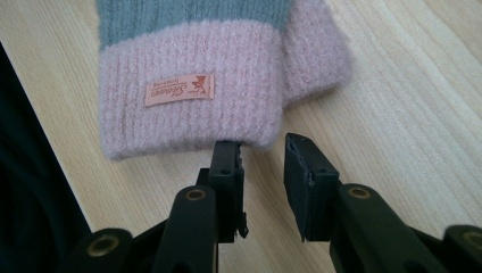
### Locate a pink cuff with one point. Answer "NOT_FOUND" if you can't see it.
x=188, y=114

